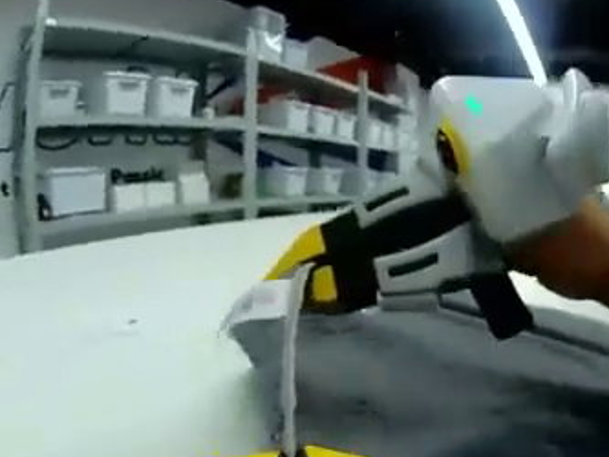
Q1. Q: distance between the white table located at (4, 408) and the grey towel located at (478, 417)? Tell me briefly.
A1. Approximately 0.35 m.

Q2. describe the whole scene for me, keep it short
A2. A white, black and yellow robot gripper reaches over a white table and holds the edge of a grey cloth-like item. Yellow tips of another gripper show at the bottom edge of the frame. Behind the table, metal shelves hold rows of white bins.

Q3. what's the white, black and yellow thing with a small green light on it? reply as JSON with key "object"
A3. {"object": "robot gripper"}

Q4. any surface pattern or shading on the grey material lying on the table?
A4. It has a mottled, uneven grey look with darker patches.

